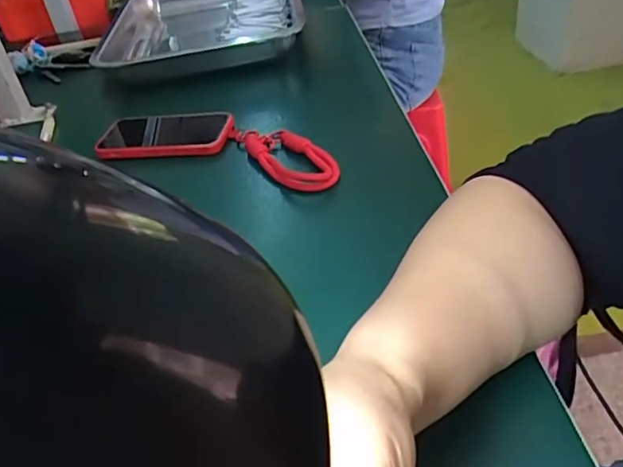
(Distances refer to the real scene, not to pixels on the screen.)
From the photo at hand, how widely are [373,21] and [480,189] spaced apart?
828mm

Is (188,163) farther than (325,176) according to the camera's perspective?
Yes

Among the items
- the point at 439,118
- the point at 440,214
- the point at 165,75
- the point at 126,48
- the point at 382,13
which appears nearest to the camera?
the point at 440,214

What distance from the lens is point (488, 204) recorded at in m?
0.305

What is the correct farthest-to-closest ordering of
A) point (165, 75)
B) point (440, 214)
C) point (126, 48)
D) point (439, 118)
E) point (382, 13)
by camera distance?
point (439, 118), point (382, 13), point (126, 48), point (165, 75), point (440, 214)

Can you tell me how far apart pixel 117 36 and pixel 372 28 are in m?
0.470

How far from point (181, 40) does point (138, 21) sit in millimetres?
86

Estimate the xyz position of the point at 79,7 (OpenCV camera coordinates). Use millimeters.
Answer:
(-390, -381, 928)

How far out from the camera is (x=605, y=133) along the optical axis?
29.5 cm

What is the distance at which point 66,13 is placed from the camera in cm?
93.1

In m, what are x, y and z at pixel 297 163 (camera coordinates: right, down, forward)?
(-0.013, -0.062, 0.502)

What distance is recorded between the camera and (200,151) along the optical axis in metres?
0.529

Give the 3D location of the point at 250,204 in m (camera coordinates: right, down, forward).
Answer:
(-0.050, -0.024, 0.456)

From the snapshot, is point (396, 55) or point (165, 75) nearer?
point (165, 75)

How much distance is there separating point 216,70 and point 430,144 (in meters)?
0.690

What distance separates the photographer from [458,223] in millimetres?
299

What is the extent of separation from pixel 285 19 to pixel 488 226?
526mm

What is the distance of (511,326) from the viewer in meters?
0.267

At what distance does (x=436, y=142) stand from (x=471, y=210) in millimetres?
986

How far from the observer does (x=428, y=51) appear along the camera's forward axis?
3.567 feet

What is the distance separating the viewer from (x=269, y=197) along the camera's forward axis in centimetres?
46.3

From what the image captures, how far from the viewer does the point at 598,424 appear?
3.557ft
